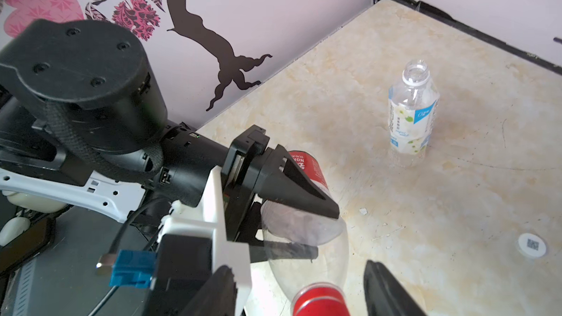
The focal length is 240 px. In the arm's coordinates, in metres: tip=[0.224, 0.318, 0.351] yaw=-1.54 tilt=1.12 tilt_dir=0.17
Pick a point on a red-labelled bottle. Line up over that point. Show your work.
Red-labelled bottle: pixel (313, 297)
Spot straight below the gripper: (323, 290)
Error right in the picture: about -0.005 m
Error up in the picture: about -0.003 m
Picture right, in the arm's axes = (cos(yaw), sin(yaw)) = (cos(-1.54), sin(-1.54)) = (0.031, -1.000)
Picture up, in the arm's axes = (-sin(yaw), cos(yaw)) = (1.000, 0.031)
Move = error right * picture right + error up * picture up = -0.005 * (0.031, -1.000) + (-0.003) * (1.000, 0.031) = (-0.003, 0.005) m
Goal = tip + move = (0.224, 0.318) + (-0.003, 0.005) = (0.221, 0.323) m
Distance to move = sqrt((-0.003)^2 + 0.005^2) = 0.006 m
Lined up to begin with (within 0.02 m)? 0.006 < 0.02, so yes
